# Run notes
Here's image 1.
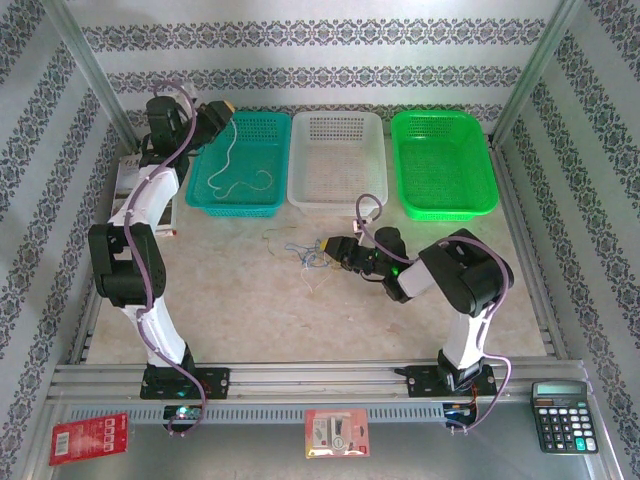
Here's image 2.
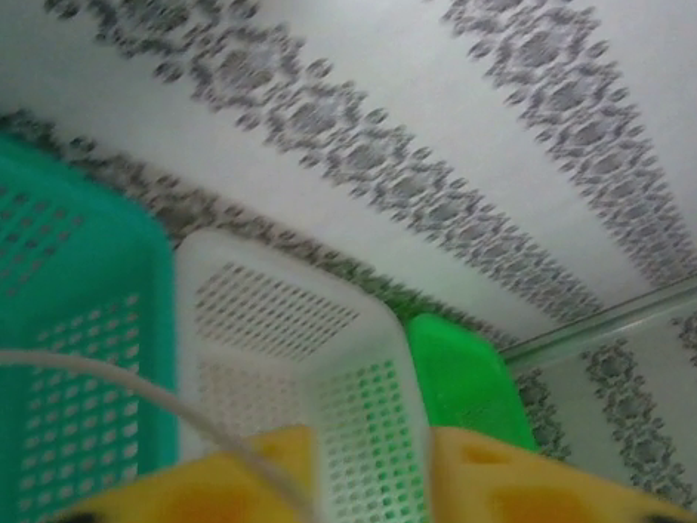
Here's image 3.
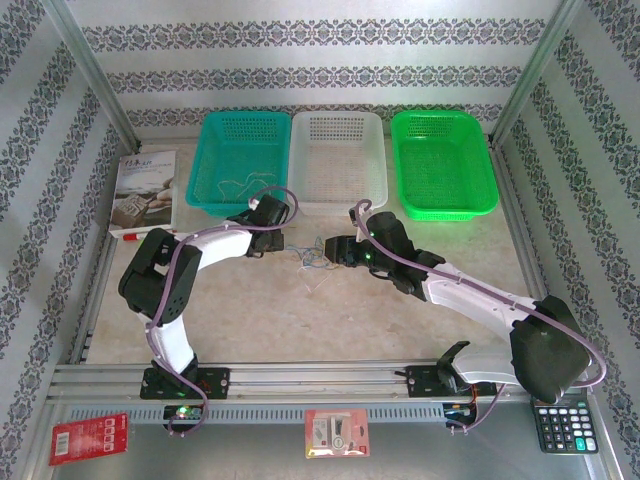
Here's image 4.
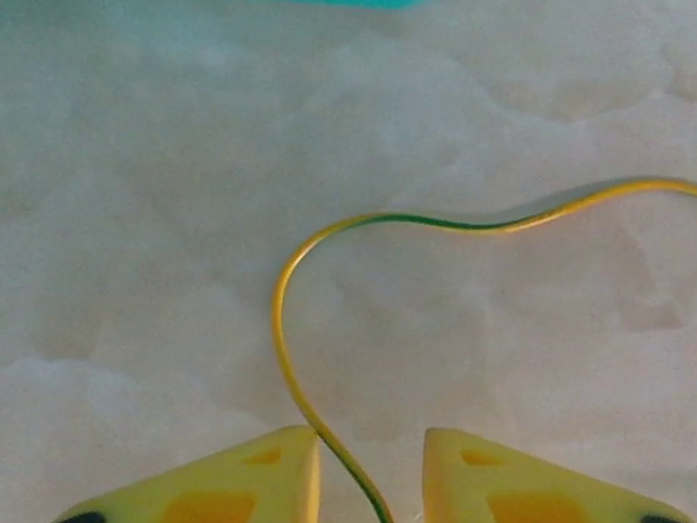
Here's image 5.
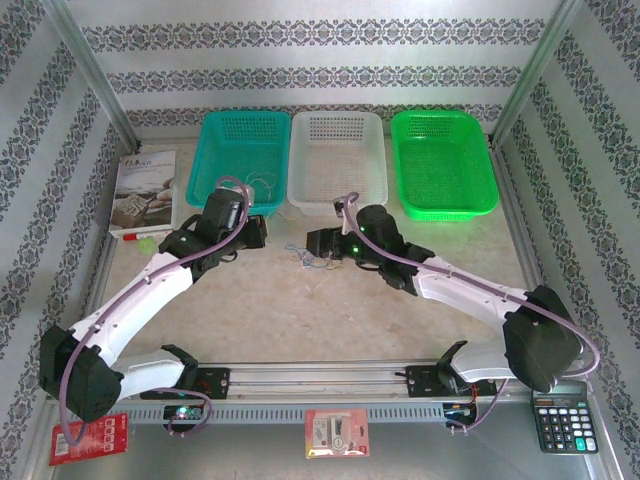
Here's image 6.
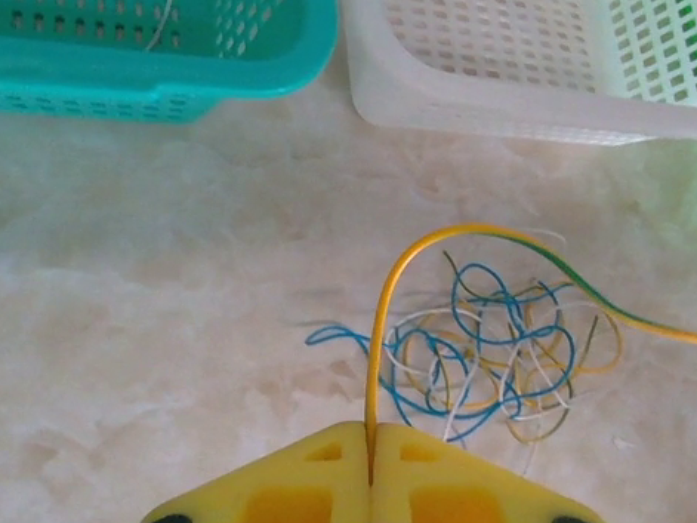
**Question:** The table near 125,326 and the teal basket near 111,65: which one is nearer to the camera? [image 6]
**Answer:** The teal basket is closer.

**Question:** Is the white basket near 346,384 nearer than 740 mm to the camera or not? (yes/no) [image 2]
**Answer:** Yes.

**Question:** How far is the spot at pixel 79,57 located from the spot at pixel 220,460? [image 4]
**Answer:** Close to 79 mm.

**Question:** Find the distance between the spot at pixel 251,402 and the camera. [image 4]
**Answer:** 108 mm.

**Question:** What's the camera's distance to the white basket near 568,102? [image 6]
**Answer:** It's about 239 mm away.

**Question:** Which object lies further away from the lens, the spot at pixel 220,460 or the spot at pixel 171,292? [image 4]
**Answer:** Looks like the spot at pixel 171,292.

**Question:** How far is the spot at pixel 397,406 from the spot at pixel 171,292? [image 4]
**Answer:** About 47 mm.

